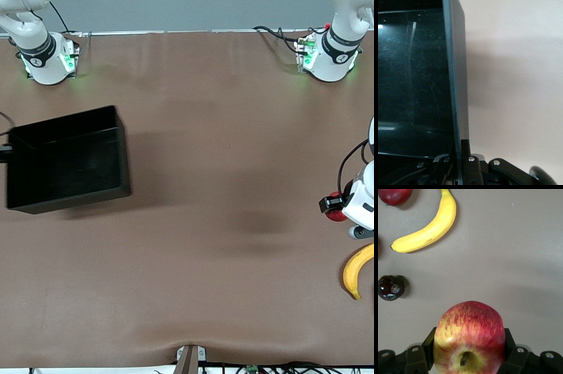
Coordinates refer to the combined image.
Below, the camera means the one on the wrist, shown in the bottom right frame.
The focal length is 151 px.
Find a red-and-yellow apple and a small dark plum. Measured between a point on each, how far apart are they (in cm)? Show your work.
Red-and-yellow apple: pixel (470, 341), depth ≈ 11.7 cm
Small dark plum: pixel (390, 287), depth ≈ 34.5 cm
Gap in the image plane ≈ 20.3 cm
Depth gap = 34.5 - 11.7 = 22.8 cm
Straight-line distance = √(gap in the image plane² + depth gap²) = √(20.3² + 22.8²) = 30.5 cm
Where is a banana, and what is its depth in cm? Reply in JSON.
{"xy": [429, 226], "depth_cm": 32.7}
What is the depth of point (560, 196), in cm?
33.4
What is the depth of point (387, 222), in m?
0.36
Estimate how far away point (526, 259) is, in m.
0.37
